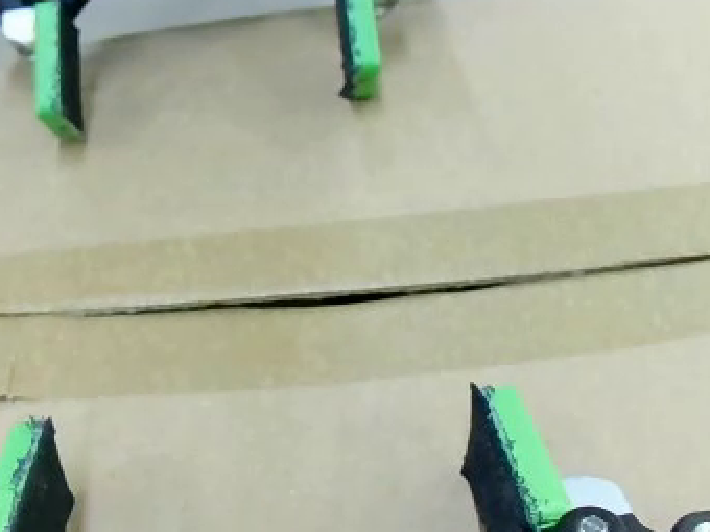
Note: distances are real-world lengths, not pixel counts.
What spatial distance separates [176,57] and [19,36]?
0.056 m

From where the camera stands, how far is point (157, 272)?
18.5cm

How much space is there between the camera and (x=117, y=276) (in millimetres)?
185

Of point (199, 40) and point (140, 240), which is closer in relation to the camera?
point (140, 240)

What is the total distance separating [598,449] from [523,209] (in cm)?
6.8

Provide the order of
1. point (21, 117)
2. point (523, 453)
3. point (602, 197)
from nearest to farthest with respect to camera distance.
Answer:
point (523, 453) < point (602, 197) < point (21, 117)

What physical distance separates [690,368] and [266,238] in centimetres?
10.7

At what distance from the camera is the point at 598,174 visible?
19.7cm

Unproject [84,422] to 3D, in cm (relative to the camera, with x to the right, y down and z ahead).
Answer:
(-5.9, 3.5, 16.0)

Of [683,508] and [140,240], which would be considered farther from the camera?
[140,240]

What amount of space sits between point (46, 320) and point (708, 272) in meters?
0.162

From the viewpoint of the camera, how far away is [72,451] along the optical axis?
0.511 feet

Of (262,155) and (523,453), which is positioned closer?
(523,453)

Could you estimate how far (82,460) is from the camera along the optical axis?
0.154 meters

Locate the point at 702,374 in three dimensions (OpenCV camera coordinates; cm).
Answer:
(7.6, 2.3, 15.4)

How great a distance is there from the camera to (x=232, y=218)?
19.6 centimetres

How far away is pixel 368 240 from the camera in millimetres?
188

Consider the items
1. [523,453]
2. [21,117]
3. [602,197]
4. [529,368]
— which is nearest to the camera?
[523,453]

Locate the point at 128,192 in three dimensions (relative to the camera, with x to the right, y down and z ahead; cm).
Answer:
(-6.2, -2.0, 20.3)

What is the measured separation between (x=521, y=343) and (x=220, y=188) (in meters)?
0.090

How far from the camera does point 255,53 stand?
0.238 metres

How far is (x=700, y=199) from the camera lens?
184mm

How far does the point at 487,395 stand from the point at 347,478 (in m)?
0.036
